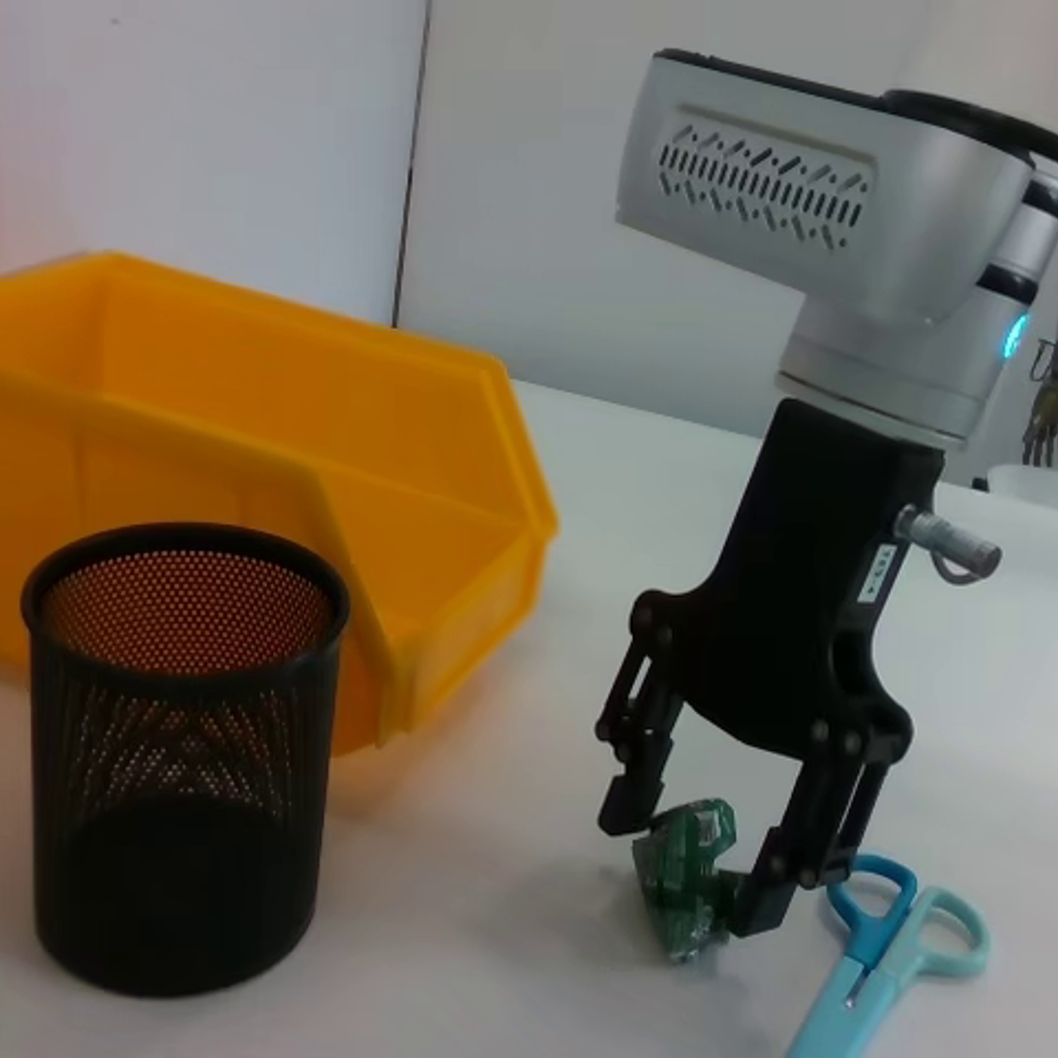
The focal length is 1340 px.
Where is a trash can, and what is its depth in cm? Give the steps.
Location: (181, 640)
Opposite edges: (185, 525), (185, 995)
Size in pixels = 995 - 525 = 470 px
Actual size: about 12.8 cm
Depth = focal length * actual size / size in pixels = 1340 * 12.8 / 470 = 36.5 cm
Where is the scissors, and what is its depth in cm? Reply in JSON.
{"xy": [882, 959], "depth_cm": 40.7}
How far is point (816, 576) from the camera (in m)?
0.347
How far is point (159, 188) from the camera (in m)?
0.601
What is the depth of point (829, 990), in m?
0.392
